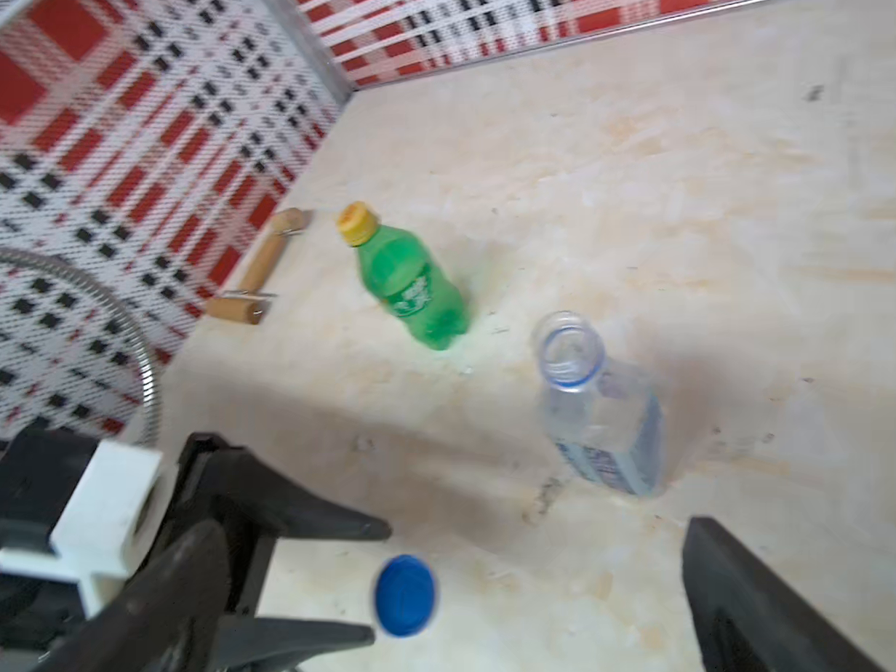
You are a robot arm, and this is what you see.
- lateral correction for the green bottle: Left by 0.048 metres
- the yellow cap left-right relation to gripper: Left
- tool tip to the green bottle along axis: 0.298 metres
